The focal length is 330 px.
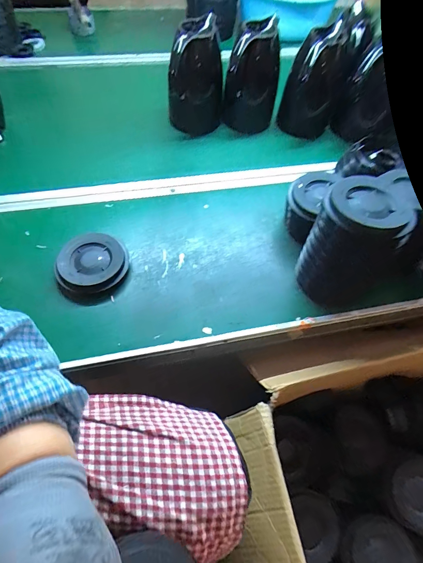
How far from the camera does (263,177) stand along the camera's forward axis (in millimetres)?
726

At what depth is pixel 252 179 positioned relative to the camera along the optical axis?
72.2 centimetres

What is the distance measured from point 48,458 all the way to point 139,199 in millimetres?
530

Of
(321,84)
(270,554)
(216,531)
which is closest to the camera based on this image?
(216,531)

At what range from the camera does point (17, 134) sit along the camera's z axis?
1014mm

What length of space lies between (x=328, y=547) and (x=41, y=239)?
759mm

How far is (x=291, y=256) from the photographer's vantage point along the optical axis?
62.4 cm

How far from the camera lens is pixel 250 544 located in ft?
1.491

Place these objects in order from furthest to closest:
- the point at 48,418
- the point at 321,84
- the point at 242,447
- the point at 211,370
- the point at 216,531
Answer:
the point at 321,84 → the point at 211,370 → the point at 242,447 → the point at 216,531 → the point at 48,418

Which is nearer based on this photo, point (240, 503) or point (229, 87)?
point (240, 503)

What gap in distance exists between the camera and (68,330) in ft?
1.698

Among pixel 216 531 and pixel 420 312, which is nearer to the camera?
pixel 216 531

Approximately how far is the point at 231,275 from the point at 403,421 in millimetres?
459

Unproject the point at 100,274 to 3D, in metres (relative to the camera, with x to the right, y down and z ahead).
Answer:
(-0.185, -0.012, 0.544)

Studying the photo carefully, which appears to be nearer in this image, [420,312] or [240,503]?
[240,503]

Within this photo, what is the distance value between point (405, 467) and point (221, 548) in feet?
1.483

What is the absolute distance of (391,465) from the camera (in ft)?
2.034

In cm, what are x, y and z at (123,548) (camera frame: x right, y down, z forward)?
(-7.1, 21.7, 26.6)

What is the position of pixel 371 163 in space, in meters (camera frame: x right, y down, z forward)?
(0.321, -0.237, 0.659)

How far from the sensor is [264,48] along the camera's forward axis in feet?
2.333

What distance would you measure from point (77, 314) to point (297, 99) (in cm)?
66.7

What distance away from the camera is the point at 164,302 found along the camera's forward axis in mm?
550

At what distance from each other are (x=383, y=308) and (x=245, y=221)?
0.300m
